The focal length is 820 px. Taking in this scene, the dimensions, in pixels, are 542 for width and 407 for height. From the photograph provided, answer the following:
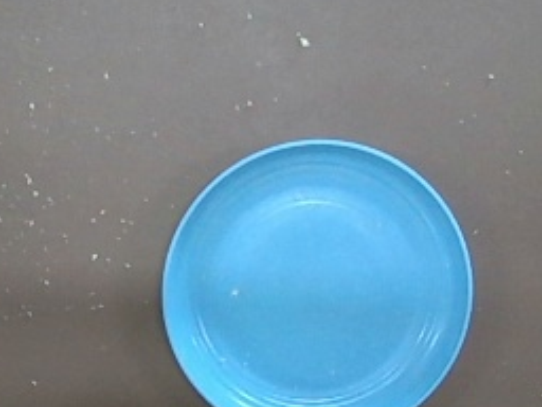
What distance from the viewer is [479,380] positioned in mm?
563

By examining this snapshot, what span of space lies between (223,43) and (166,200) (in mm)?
107

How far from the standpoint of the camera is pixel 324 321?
0.54 meters

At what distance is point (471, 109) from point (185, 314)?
228 mm

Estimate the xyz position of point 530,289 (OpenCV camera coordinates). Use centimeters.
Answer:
(17.3, 5.9, 56.0)

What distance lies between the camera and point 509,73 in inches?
21.55

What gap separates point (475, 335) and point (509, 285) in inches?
1.61

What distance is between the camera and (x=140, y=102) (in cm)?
53.1

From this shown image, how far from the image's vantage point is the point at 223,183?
0.52 m

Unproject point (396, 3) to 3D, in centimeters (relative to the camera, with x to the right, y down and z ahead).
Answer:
(7.9, -12.6, 53.8)

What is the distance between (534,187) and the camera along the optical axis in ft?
1.82

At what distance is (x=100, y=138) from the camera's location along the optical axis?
53.1 cm

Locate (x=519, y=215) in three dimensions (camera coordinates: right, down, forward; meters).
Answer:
(0.163, 0.009, 0.555)

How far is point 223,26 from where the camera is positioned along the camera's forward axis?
1.743ft

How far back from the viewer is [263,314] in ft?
1.78

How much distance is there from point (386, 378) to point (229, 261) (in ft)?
0.43
